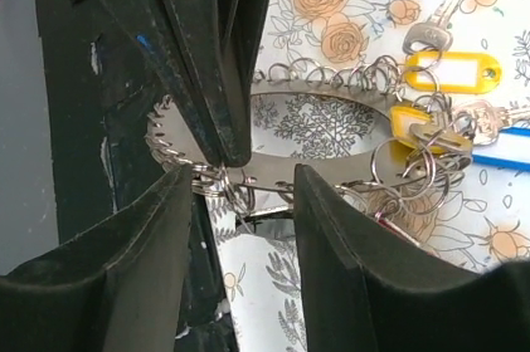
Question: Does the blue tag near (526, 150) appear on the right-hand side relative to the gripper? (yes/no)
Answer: yes

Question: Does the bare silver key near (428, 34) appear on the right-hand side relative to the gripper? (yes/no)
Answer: yes

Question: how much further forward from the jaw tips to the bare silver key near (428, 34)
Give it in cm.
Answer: 13.2 centimeters from the fingertips.

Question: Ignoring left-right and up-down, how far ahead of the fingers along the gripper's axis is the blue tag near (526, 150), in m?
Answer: I'd say 0.058 meters.

